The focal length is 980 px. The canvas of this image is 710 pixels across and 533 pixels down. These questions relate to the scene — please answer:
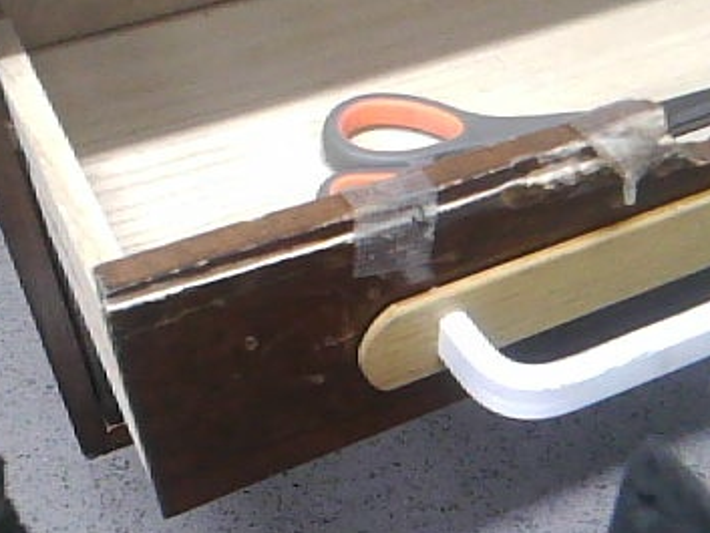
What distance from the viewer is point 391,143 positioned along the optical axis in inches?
13.44

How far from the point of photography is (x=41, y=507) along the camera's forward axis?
15.07 inches

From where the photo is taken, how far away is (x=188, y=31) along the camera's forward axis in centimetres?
40.0

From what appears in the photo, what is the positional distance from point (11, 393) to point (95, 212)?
0.723 feet

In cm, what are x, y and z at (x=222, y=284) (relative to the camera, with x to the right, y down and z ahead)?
(-2.7, 0.4, 20.1)

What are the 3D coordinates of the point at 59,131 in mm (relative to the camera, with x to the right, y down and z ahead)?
(-80, -36, 266)

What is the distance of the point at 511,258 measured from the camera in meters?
0.233

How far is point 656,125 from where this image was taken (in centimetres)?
23.0

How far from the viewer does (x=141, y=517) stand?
0.378 m

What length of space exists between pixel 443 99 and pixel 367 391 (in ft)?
0.499

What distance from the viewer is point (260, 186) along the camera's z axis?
330mm

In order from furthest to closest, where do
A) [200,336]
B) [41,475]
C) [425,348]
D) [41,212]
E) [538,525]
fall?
1. [41,475]
2. [538,525]
3. [41,212]
4. [425,348]
5. [200,336]

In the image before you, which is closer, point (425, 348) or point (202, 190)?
point (425, 348)

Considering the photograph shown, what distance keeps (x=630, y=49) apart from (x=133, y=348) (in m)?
0.252

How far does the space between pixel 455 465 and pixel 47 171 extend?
0.208 m

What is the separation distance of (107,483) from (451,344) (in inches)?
8.28

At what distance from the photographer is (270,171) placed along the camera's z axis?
0.335 meters

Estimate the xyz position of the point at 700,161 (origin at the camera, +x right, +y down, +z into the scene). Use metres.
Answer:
(0.082, -0.025, 0.240)

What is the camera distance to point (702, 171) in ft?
0.793

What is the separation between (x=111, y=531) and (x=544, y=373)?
0.711 feet

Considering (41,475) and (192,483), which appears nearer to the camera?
(192,483)

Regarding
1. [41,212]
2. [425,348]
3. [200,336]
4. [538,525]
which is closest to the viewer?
[200,336]

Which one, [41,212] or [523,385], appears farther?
[41,212]
